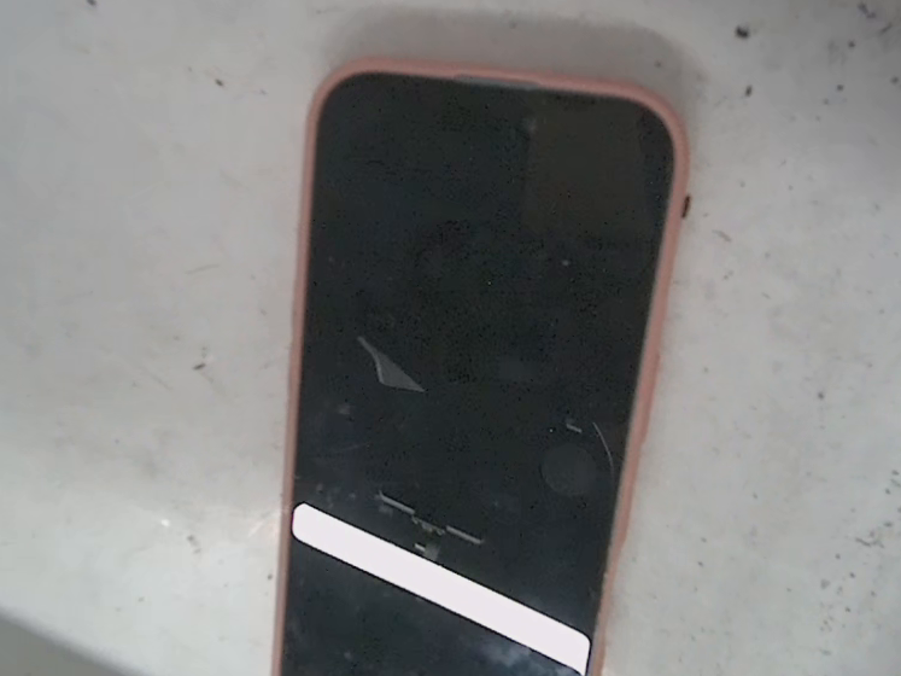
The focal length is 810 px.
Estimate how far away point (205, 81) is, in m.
0.18
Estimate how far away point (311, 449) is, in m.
0.19
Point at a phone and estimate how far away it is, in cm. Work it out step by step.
Pixel: (481, 425)
Edges: (292, 414), (630, 449)
Size in pixels = √((630 - 292)² + (449 - 414)²) = 340 px
Actual size ≈ 7.4 cm
Depth = focal length × actual size / size in pixels = 810 × 7.4 / 340 = 17.6 cm
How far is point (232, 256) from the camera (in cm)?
18.4
